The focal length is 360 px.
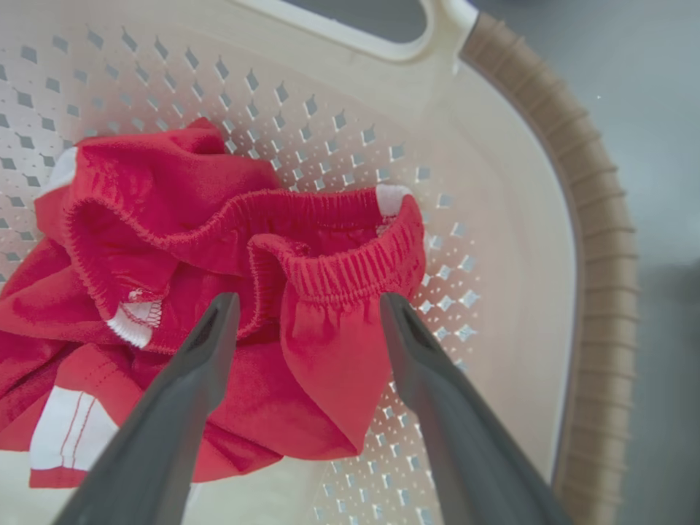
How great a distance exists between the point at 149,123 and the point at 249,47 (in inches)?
3.22

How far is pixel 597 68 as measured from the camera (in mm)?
315

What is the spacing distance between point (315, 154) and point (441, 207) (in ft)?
0.202

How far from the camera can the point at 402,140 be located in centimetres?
13.6

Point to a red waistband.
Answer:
(354, 270)

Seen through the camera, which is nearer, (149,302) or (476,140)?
(476,140)

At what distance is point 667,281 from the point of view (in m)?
0.279

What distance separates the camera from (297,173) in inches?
6.91

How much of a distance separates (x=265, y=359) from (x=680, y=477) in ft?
1.012

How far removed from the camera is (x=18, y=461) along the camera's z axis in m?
0.187

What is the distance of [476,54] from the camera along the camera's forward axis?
0.326ft

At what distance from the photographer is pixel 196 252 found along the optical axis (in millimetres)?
153

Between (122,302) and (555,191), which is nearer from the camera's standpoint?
(555,191)

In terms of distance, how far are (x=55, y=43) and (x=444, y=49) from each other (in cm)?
15.6

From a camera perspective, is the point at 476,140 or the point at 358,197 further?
the point at 358,197

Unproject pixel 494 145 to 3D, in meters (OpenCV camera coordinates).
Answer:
(0.043, -0.036, 0.112)

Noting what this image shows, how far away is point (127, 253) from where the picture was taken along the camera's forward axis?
0.511 ft

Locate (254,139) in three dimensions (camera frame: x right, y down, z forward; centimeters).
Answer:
(-4.6, -5.9, 16.7)
